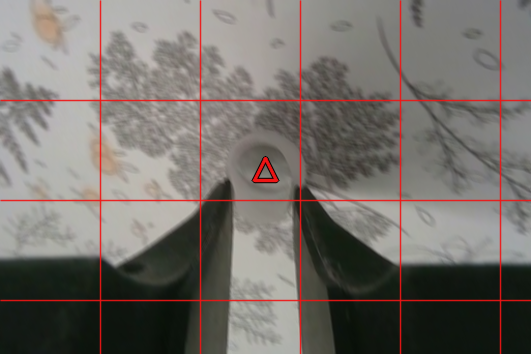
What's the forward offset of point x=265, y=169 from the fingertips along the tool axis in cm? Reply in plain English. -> 1.1 cm more.
